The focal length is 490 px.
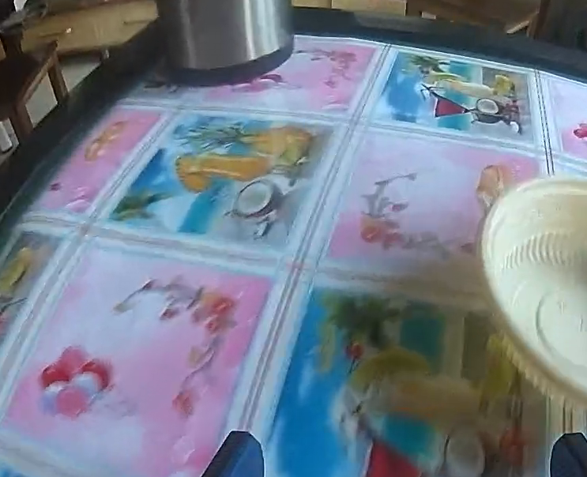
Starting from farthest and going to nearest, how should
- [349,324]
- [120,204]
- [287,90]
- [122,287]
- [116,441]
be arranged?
[287,90] > [120,204] > [122,287] > [349,324] > [116,441]

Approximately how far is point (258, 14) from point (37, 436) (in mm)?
354

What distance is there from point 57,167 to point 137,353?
0.20 m

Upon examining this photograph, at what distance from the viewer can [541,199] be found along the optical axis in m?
0.23

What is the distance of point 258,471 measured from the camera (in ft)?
0.36

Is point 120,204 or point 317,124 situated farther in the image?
point 317,124

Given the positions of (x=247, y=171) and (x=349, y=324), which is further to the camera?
(x=247, y=171)

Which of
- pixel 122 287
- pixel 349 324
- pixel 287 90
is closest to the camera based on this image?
pixel 349 324

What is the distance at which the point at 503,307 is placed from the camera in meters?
0.18

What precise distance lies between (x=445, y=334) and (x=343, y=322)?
0.05 metres

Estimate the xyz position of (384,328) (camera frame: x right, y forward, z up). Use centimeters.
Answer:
(4.5, 23.6, -4.5)

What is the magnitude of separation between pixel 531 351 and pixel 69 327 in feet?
0.78

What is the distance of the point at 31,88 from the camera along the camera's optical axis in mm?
1206

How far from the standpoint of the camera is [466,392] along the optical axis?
0.21 m

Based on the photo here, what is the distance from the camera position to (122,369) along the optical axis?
0.771ft

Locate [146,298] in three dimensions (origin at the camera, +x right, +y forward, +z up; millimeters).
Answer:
(-83, 264, -31)

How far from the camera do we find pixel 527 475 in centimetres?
17.5

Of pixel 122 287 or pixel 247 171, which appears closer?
pixel 122 287

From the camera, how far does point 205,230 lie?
29.5 centimetres

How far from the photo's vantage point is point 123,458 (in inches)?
8.00

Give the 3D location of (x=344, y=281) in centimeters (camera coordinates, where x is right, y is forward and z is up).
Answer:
(2.7, 25.9, -2.3)

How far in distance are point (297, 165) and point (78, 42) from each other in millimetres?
2306

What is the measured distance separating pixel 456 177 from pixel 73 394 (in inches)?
10.50
